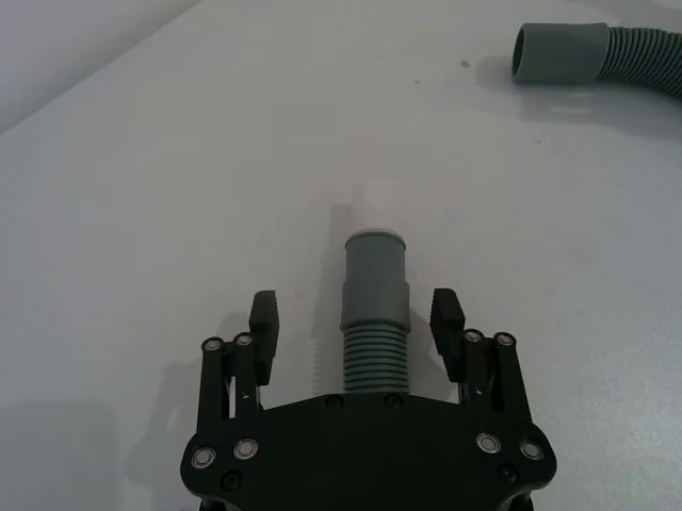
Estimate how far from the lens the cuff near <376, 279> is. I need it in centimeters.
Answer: 15.9 cm
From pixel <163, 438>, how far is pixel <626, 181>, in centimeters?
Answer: 23.9 cm
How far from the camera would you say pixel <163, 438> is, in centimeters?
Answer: 16.5 cm
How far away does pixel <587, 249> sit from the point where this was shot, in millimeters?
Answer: 186 mm
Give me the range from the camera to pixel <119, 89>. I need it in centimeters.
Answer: 26.6 cm
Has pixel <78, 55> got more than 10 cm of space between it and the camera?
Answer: yes
